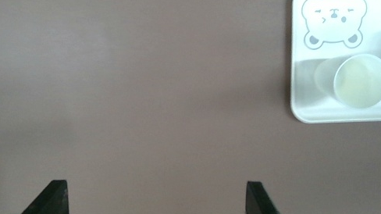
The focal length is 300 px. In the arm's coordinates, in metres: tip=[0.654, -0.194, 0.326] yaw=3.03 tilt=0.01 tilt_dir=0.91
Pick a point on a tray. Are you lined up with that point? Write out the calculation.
Tray: pixel (299, 79)
Where the gripper would land: (170, 101)
Error right in the picture: about 0.208 m
Error up in the picture: about 0.031 m
Picture right, in the arm's axes = (cos(yaw), sin(yaw)) = (cos(3.03), sin(3.03)) = (-0.994, 0.111)
Picture up, in the arm's axes = (-sin(yaw), cos(yaw)) = (-0.111, -0.994)
Move = error right * picture right + error up * picture up = 0.208 * (-0.994, 0.111) + 0.031 * (-0.111, -0.994) = (-0.210, -0.008) m
Goal = tip + move = (0.654, -0.194) + (-0.210, -0.008) = (0.444, -0.202) m
Length of the move = sqrt((-0.210)^2 + (-0.008)^2) = 0.210 m
Lined up (within 0.02 m)? 0.210 >= 0.02, so no
